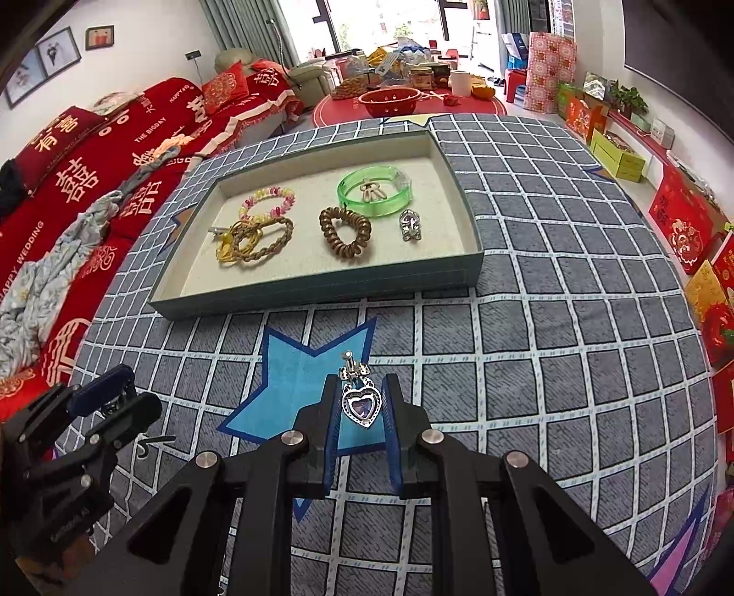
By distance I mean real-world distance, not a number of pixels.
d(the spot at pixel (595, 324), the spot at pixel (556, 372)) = 5.5 centimeters.
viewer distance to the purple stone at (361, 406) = 12.0 centimeters.
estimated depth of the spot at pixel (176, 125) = 129.2 centimeters.
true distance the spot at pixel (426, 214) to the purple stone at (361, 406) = 18.8 centimeters.
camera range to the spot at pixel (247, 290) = 19.5 centimeters.
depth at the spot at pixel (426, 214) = 24.0 centimeters.
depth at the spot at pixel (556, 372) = 14.6 centimeters.
